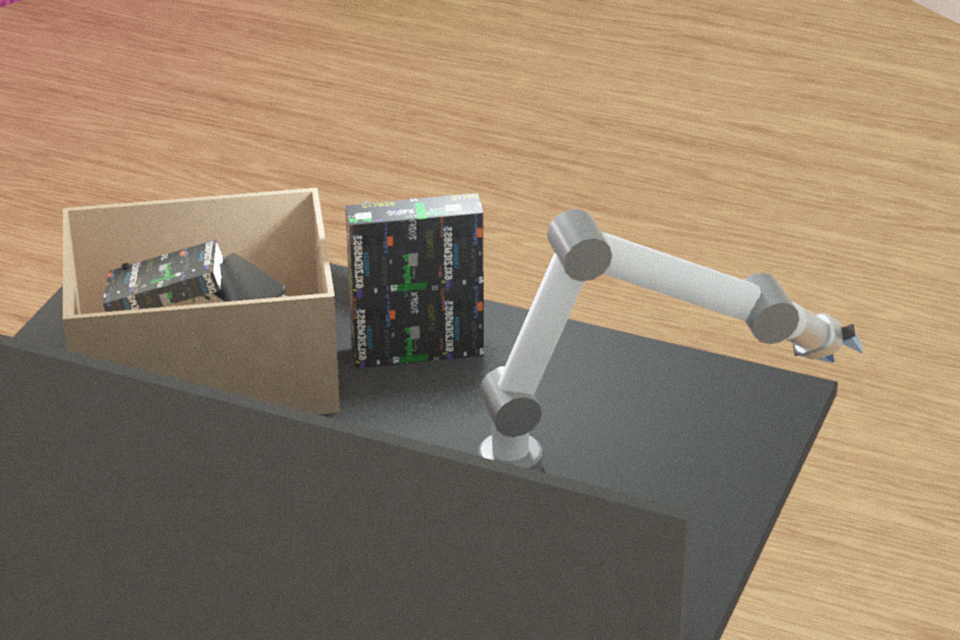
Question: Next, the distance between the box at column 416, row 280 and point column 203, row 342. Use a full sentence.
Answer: The vector from the box at column 416, row 280 to point column 203, row 342 has a length of 0.35 m.

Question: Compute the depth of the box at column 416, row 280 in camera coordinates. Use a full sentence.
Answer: The z-distance from the camera to the box at column 416, row 280 is 3.77 m.

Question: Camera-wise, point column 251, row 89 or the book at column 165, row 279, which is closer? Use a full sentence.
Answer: Comparing point column 251, row 89 and the book at column 165, row 279, the smaller distance from the camera belongs to the book at column 165, row 279.

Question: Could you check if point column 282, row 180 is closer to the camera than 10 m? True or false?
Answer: true

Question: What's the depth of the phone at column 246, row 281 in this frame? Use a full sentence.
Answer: Looking through the camera, the phone at column 246, row 281 is about 3.72 m away.

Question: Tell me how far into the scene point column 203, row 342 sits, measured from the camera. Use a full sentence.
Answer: Measured from the camera, point column 203, row 342 is 3.64 m away.

